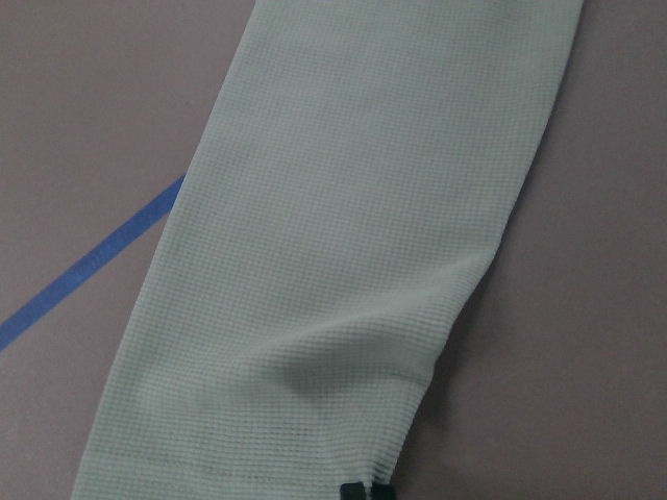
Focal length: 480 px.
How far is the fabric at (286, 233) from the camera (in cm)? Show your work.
Physical span ≈ 12.7 cm
Endpoints: (180, 191), (462, 304)
Apparent span = √((462 - 180)² + (304 - 191)²) = 304 px
Distance = focal length × physical span / apparent span = 480 × 12.7 / 304 = 20.1 cm
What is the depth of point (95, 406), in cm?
18.9
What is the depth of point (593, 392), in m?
0.170
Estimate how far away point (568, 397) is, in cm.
17.0
